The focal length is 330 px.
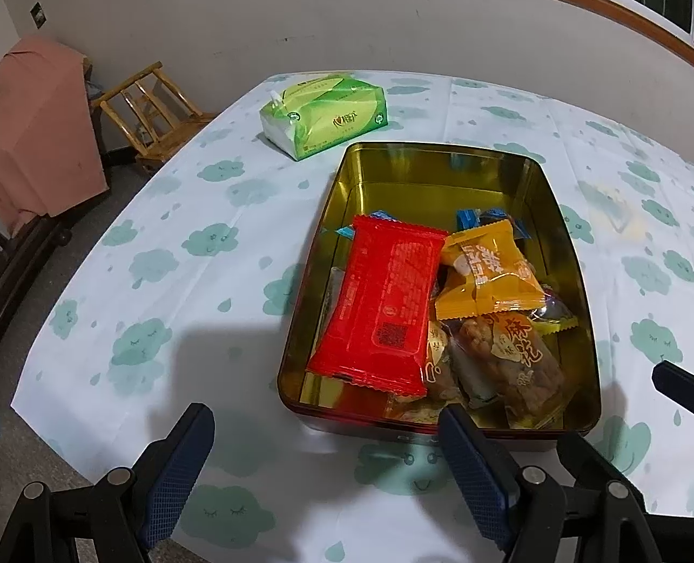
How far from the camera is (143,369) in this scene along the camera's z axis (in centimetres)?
22.6

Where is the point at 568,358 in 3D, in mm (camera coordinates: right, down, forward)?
(145, 45, 177)

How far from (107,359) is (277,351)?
16.6 centimetres

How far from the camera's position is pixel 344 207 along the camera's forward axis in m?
0.275

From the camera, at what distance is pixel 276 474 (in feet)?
0.569

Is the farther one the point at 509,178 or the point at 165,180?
the point at 165,180

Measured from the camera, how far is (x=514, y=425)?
0.154 m

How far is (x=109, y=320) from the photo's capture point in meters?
0.263

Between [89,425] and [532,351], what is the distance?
0.332 m

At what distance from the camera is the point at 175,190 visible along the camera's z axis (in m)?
0.377

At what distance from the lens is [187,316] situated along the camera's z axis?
0.829 ft

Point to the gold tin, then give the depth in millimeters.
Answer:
[441, 168], 289 millimeters

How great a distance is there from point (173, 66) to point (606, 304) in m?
1.830

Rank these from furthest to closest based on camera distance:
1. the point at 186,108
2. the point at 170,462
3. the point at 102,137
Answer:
1. the point at 102,137
2. the point at 186,108
3. the point at 170,462

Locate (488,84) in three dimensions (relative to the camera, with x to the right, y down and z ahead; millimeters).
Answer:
(258, -363, 489)

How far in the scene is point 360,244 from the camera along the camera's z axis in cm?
20.3

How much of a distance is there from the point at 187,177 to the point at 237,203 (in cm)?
12.5

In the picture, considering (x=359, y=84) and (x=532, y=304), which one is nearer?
(x=532, y=304)
